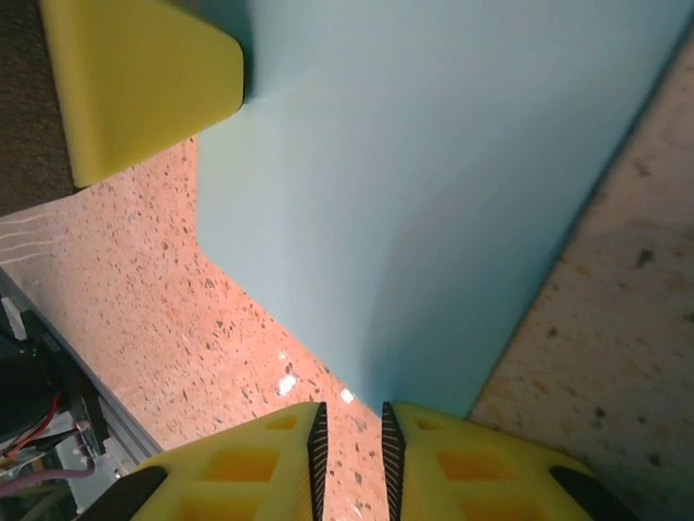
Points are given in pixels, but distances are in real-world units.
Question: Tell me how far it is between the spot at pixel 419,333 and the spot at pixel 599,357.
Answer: 0.032 m

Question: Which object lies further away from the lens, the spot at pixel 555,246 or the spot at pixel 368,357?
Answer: The spot at pixel 368,357

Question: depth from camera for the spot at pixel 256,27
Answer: 0.089 m

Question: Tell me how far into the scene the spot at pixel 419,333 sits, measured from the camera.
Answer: 0.083 m

